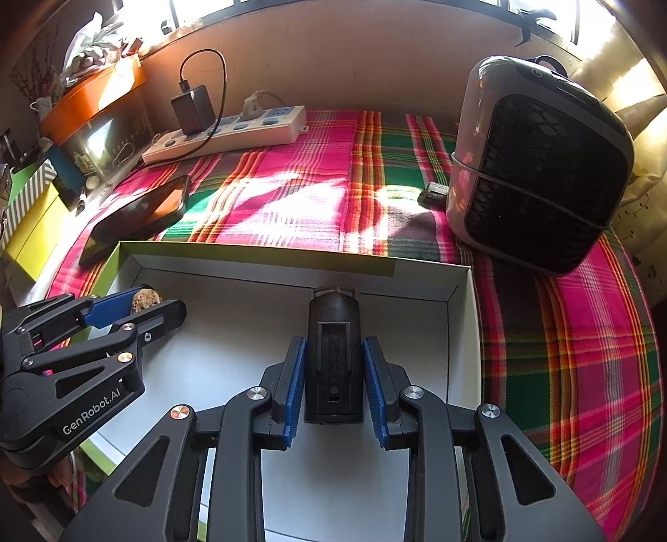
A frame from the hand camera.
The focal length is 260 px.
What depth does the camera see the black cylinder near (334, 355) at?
~10.7 cm
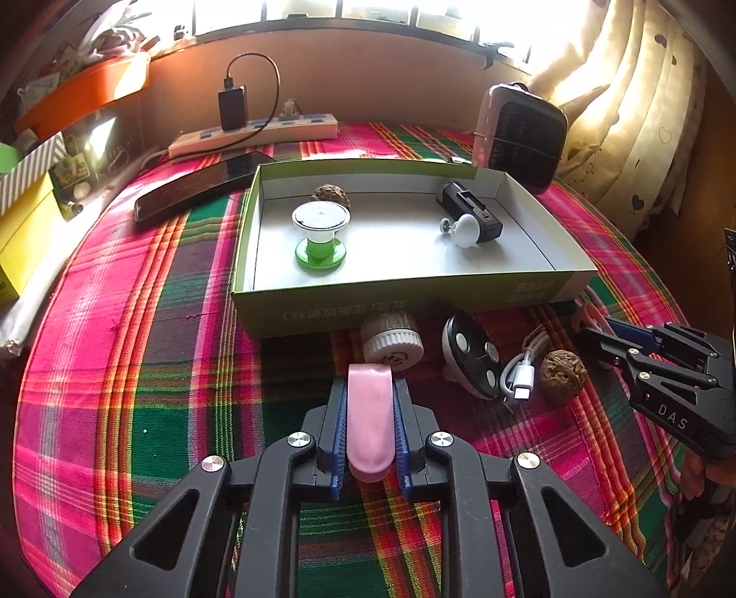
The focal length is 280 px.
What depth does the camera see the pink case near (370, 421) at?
~9.5 cm
